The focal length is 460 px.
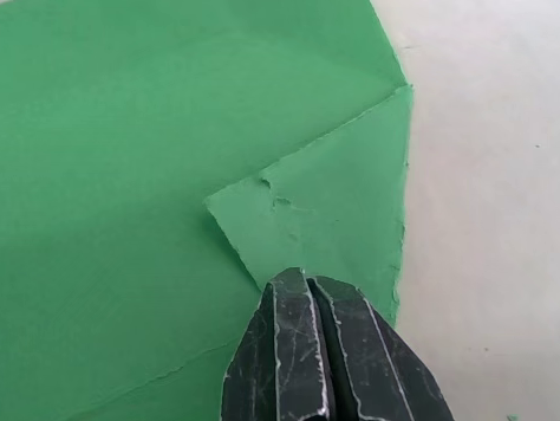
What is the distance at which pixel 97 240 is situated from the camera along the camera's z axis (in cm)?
11.3

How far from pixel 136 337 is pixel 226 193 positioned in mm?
41

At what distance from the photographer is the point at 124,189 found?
121 millimetres

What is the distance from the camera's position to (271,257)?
110 millimetres

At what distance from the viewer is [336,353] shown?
0.066m

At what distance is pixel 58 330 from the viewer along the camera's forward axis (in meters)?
0.102

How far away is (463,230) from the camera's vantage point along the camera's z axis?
0.391ft

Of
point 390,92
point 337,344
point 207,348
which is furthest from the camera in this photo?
point 390,92

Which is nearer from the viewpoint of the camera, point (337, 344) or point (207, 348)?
point (337, 344)

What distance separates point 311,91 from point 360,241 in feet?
0.164

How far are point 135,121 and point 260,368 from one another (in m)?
0.096

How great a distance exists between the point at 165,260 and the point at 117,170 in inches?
1.20

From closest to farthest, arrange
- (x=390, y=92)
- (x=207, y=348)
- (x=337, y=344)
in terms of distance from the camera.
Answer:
(x=337, y=344) < (x=207, y=348) < (x=390, y=92)

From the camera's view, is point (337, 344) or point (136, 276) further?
point (136, 276)

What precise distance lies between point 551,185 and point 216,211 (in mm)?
91

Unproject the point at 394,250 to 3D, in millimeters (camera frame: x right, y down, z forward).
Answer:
(28, 10, 112)

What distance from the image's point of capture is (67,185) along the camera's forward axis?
12.2cm

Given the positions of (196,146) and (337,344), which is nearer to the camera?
(337,344)

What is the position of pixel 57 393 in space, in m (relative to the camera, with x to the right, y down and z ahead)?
(-0.047, 0.038, 0.094)

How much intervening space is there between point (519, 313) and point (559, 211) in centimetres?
3.3

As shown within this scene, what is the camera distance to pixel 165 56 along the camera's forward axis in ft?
0.483

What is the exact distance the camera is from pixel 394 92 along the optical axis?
0.452 feet

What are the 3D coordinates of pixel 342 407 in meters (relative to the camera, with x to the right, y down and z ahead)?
(0.008, 0.026, 0.059)
